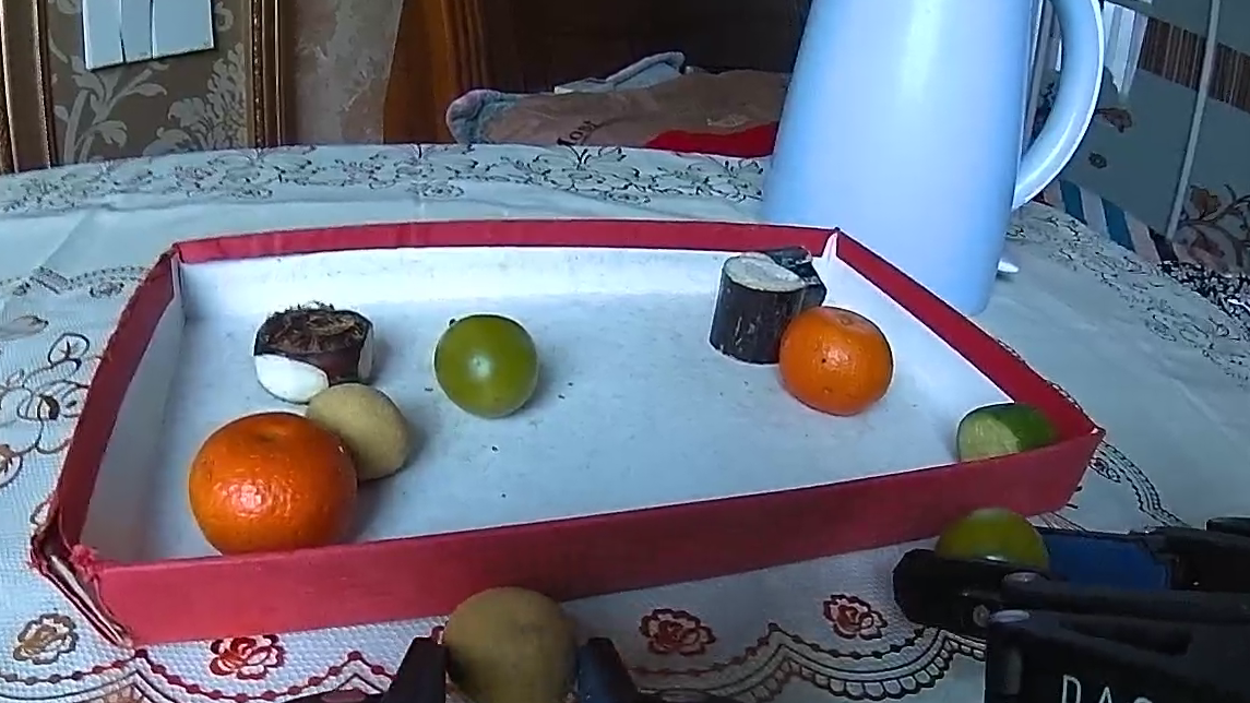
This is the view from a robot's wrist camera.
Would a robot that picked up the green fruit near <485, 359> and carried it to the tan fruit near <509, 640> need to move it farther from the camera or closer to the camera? closer
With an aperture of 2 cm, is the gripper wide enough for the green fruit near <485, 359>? No.
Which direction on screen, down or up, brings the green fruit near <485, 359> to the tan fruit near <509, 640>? down
